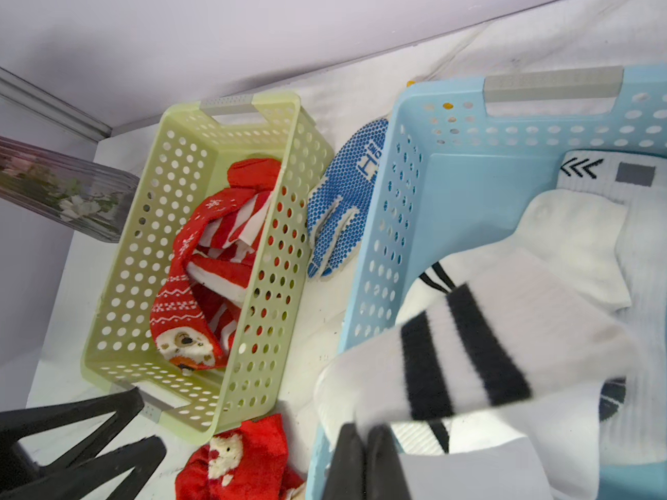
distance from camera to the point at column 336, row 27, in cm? I'd estimate 40.0 centimetres.
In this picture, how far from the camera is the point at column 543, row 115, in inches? 9.3 inches, roughly.
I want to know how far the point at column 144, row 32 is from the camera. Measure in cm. Maybe 45.8 centimetres.
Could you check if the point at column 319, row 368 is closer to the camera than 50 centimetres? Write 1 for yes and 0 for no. 1
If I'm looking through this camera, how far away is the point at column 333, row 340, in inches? I'd estimate 13.4 inches.
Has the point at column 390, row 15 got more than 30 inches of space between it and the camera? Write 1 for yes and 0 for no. 0
